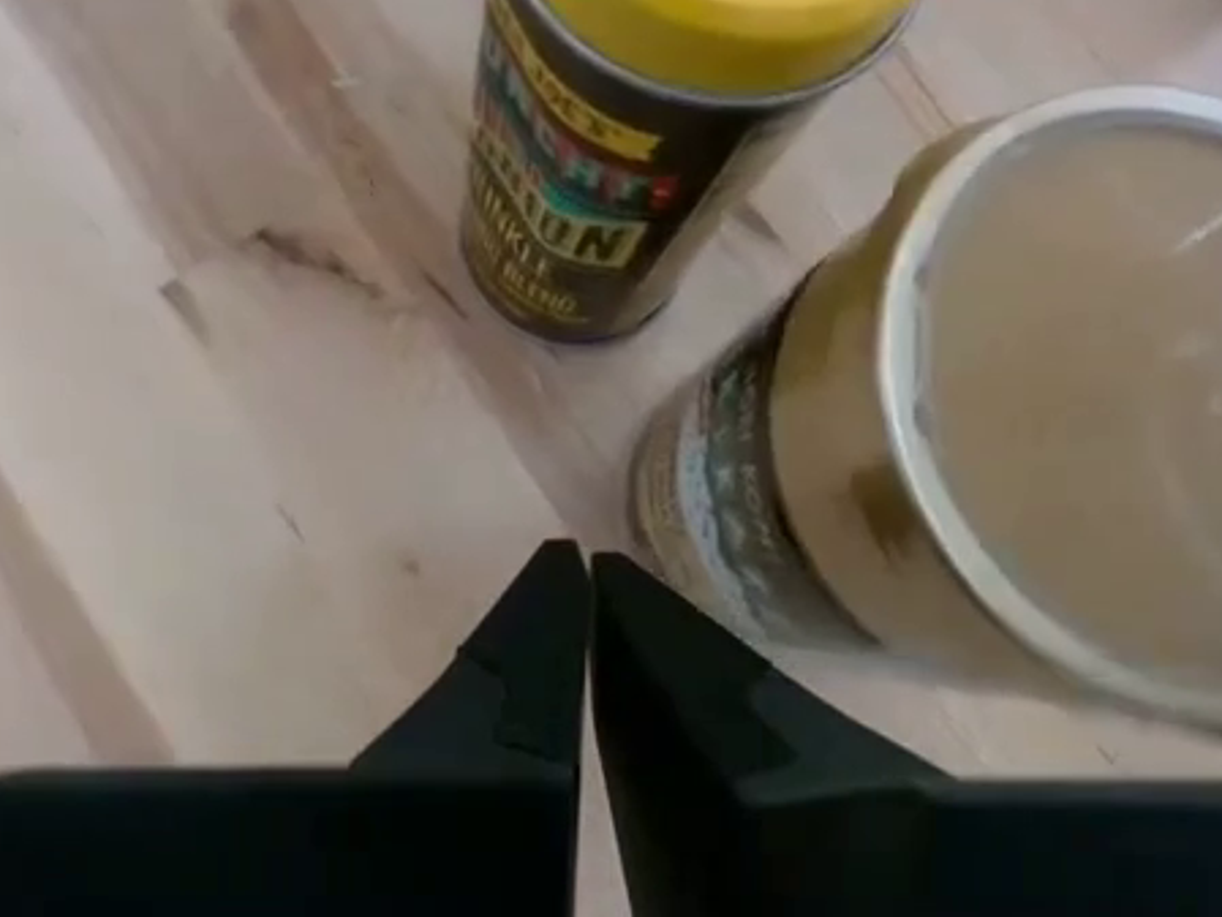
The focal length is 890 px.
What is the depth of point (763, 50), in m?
0.09
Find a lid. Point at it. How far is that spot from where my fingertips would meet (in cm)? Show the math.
Where the fingertips would meet: at (590, 584), depth ≈ 10.9 cm
Lid: at (1128, 330), depth ≈ 8.3 cm
Ahead = object depth - fingertip depth = 8.3 - 10.9 = -2.6 cm
Right of the fingertips ≈ 4.9 cm
Down from the fingertips ≈ -2.8 cm
Straight-line distance = √(ahead² + right² + down²) = √((-2.6)² + 4.9² + (-2.8)²) = 6.2 cm
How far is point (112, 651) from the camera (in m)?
0.17
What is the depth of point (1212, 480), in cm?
8.0
